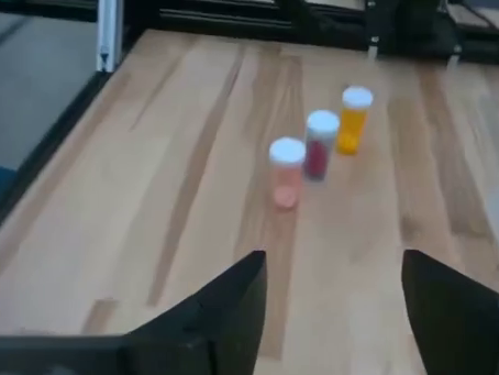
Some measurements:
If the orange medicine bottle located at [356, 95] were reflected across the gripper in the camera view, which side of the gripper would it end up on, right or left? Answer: left
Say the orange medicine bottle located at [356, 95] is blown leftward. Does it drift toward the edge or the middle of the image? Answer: the middle
